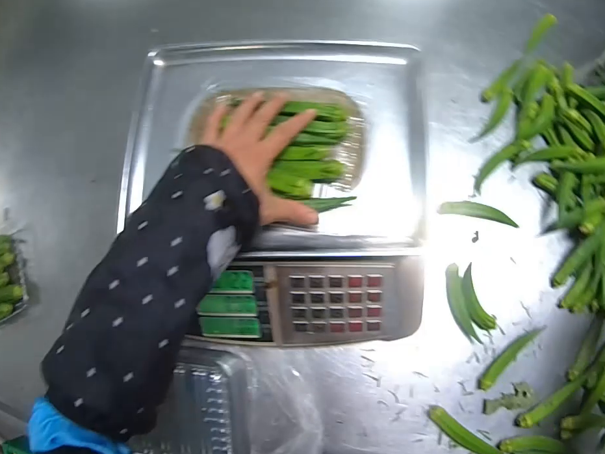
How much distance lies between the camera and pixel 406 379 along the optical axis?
47.5 centimetres

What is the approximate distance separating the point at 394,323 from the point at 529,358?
20.9cm

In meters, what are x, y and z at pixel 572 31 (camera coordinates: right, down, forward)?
(0.469, -0.375, 0.550)

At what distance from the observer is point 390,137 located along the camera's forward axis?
40.9 centimetres

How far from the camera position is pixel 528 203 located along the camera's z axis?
1.655ft

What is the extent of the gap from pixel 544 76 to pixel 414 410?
1.764ft

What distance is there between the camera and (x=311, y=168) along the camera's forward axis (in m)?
0.386

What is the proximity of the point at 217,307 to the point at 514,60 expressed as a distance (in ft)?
1.867

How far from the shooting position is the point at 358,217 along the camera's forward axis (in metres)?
0.400

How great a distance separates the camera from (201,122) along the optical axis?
0.407 m

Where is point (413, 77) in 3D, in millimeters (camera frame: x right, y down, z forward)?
(117, -169, 414)

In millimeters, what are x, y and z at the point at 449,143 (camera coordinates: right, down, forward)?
(202, -118, 526)

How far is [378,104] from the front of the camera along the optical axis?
0.420 m

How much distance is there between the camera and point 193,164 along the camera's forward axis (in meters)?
0.307

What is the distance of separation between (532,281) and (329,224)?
31.0 cm

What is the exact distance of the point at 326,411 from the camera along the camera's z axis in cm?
48.6
